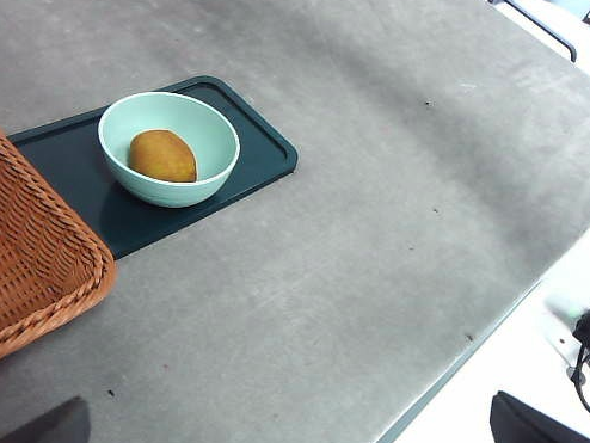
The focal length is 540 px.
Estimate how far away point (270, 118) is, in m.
0.628
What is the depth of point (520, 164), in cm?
70.4
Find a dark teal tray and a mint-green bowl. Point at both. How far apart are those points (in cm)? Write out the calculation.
Dark teal tray: pixel (63, 149), depth: about 51.5 cm
Mint-green bowl: pixel (209, 135), depth: about 53.3 cm
Gap across the image: about 13.6 cm
Depth gap = 53.3 - 51.5 = 1.8 cm
Distance = sqrt(gap across the image^2 + depth gap^2) = sqrt(13.6^2 + 1.8^2) = 13.7 cm
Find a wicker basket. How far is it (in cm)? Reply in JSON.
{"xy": [2, 263], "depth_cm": 42.1}
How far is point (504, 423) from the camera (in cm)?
11.3
